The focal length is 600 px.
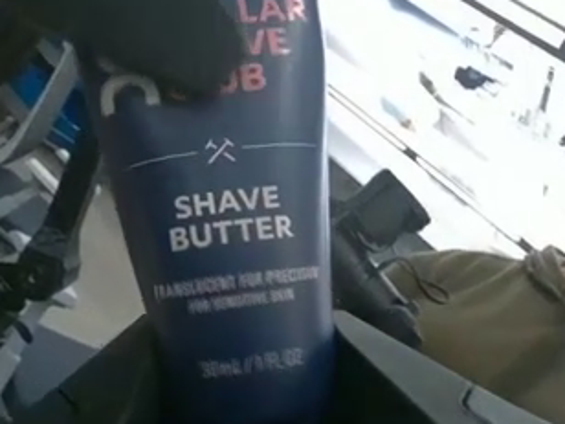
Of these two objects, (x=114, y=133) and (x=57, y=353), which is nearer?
(x=114, y=133)

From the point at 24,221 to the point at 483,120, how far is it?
3.38 meters

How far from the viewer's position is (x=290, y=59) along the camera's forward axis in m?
0.08

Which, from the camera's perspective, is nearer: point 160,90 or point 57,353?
point 160,90

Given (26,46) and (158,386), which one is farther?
(26,46)

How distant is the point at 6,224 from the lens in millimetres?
1886

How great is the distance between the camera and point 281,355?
8.8 cm

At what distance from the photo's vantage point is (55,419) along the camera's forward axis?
63 mm

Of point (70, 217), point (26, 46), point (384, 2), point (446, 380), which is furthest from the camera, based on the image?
point (384, 2)

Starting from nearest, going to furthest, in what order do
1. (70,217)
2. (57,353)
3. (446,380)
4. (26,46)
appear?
(446,380), (26,46), (70,217), (57,353)

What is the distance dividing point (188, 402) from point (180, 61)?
49mm

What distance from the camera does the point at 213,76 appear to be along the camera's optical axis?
81 millimetres

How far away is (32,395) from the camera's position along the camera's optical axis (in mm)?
1188

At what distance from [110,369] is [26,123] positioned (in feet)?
6.84

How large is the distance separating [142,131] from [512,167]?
455.0 centimetres

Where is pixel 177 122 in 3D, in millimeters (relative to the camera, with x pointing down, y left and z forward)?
(-13, 15, 83)

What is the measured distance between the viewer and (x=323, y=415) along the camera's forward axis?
92 millimetres

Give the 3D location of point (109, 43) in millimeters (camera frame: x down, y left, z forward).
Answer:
(-23, 24, 80)

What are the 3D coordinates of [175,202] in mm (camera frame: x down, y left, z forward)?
(-1, 15, 84)

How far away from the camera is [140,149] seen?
83 millimetres

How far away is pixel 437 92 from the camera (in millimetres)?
4573

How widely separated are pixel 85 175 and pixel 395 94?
14.534 ft

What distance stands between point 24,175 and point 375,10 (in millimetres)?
3336
